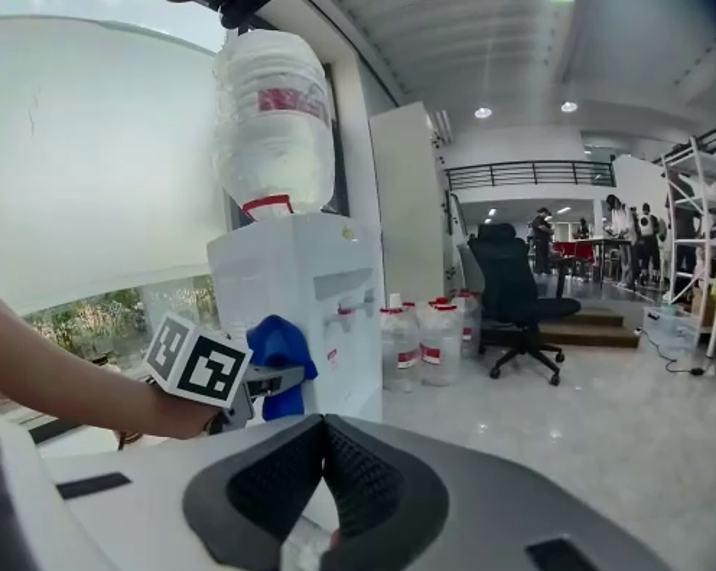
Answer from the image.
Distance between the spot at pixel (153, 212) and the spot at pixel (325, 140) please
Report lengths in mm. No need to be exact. About 722 mm
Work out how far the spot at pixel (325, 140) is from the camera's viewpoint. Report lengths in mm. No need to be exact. About 418 mm
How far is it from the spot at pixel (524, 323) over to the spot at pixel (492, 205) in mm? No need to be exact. About 6326 mm
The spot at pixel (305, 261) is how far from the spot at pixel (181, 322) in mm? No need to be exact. About 190 mm
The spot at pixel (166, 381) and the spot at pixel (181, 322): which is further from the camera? The spot at pixel (181, 322)
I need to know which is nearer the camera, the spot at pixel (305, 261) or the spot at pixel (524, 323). The spot at pixel (305, 261)
